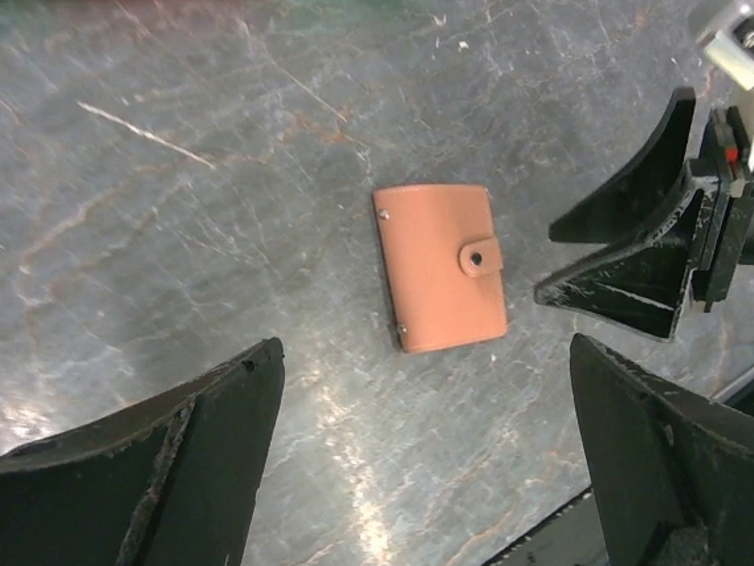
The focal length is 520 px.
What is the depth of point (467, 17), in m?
0.395
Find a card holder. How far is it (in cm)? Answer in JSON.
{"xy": [443, 257], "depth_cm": 33.6}
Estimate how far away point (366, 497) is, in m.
0.311
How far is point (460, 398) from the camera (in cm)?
35.2
